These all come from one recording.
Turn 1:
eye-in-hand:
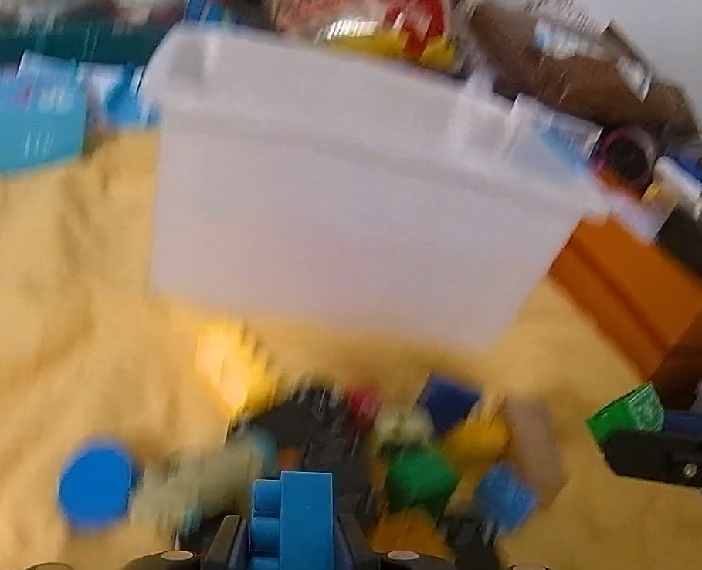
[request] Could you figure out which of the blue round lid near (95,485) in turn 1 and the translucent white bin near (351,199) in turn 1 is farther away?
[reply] the translucent white bin
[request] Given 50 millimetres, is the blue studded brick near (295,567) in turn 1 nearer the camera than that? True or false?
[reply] false
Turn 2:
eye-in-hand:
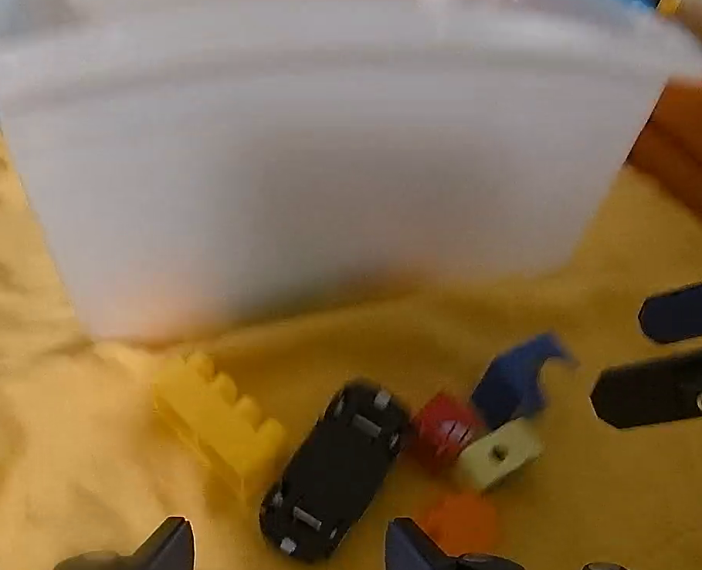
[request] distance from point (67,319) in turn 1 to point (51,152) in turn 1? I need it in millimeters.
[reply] 209 millimetres
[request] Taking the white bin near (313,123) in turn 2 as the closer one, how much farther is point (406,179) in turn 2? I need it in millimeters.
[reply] 32 millimetres
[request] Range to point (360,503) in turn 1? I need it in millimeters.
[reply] 230 millimetres
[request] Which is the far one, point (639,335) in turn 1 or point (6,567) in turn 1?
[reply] point (639,335) in turn 1
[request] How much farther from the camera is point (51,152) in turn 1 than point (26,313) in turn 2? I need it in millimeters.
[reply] 194 millimetres
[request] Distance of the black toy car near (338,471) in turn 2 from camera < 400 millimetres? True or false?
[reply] true
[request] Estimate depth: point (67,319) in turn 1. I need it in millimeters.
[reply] 284 millimetres
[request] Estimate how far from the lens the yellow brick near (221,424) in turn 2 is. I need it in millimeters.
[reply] 181 millimetres
